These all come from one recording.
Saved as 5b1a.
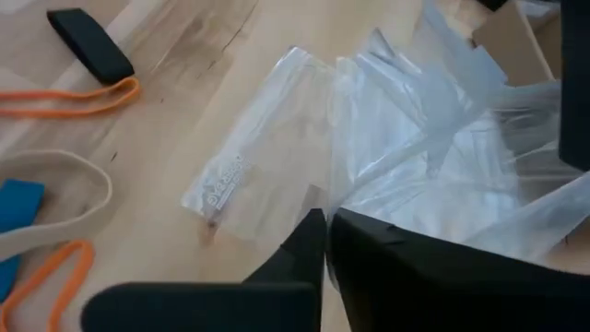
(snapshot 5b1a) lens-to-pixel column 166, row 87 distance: 0.21 m
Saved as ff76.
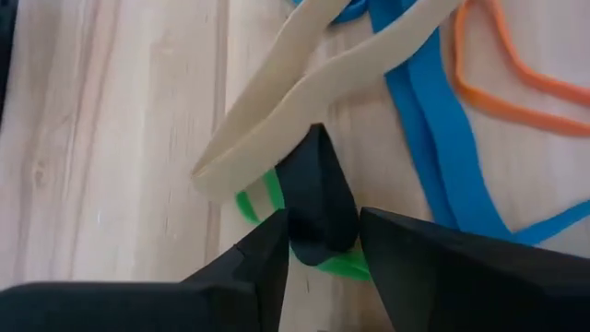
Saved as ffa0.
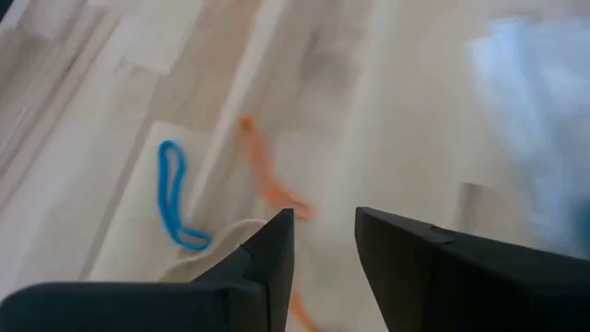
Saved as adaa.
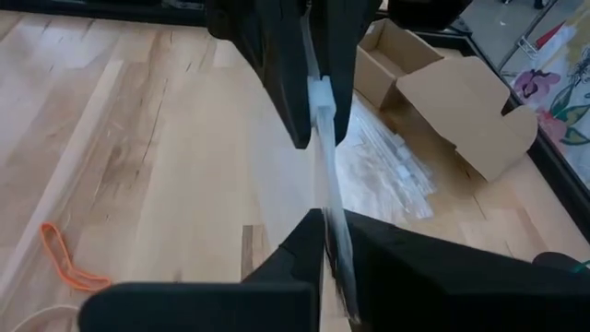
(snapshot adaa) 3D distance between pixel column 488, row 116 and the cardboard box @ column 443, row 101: 0.07 m
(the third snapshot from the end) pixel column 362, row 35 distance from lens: 0.13 m
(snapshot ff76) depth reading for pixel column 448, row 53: 0.12 m
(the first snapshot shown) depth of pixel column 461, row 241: 0.25 m
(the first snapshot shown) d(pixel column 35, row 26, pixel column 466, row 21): 0.40 m
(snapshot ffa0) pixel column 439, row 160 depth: 0.21 m
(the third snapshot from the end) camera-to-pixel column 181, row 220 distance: 0.14 m
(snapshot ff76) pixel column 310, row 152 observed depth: 0.11 m
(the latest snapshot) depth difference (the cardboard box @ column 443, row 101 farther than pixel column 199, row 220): 0.07 m
